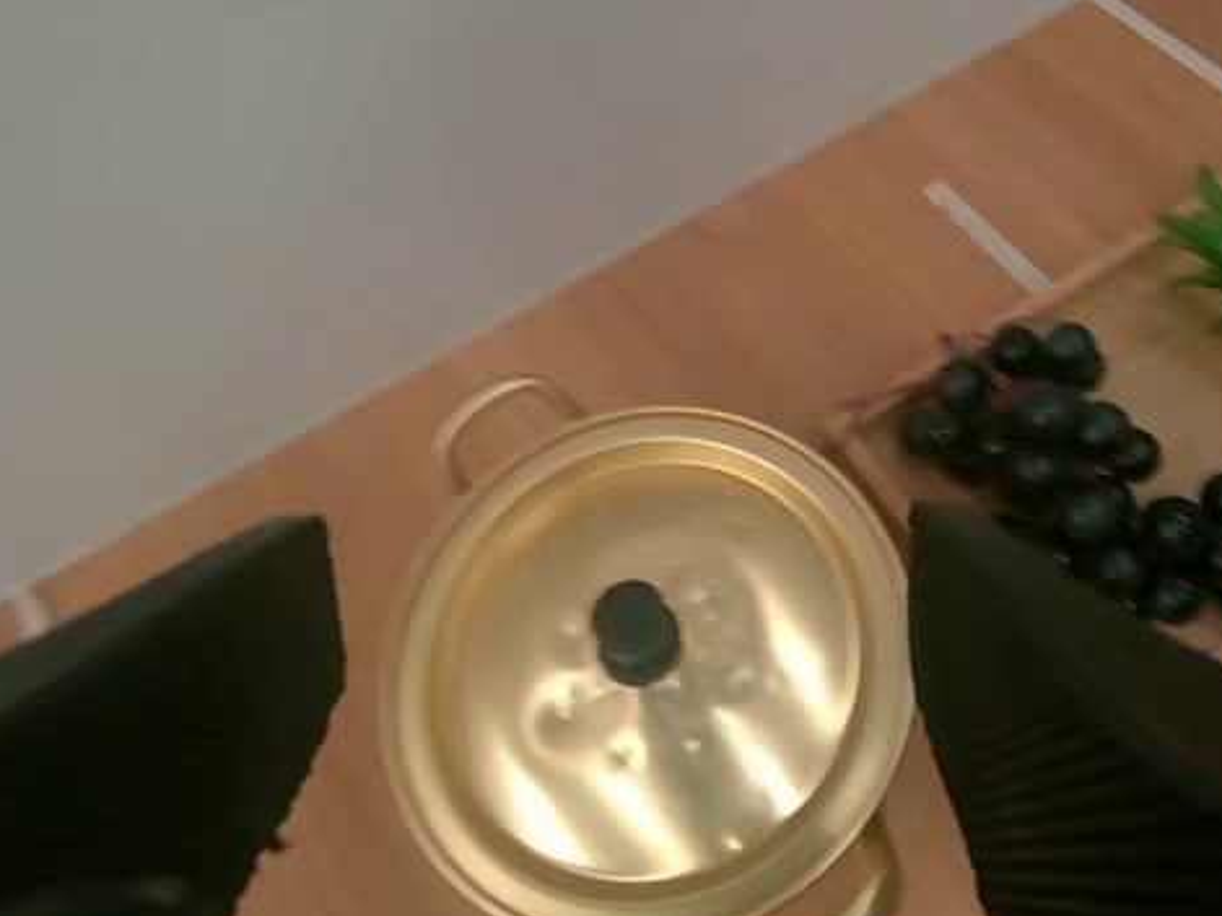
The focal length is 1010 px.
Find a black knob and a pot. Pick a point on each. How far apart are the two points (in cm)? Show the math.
Black knob: pixel (636, 629), depth ≈ 29.9 cm
Pot: pixel (649, 681), depth ≈ 30.9 cm
Difference in the image plane ≈ 1.9 cm
Depth difference = 30.9 − 29.9 = 1.0 cm
Straight-line distance = √(difference in the image plane² + depth difference²) = √(1.9² + 1.0²) = 2.1 cm
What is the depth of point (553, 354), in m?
0.48
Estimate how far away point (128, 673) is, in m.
0.08
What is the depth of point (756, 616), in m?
0.32
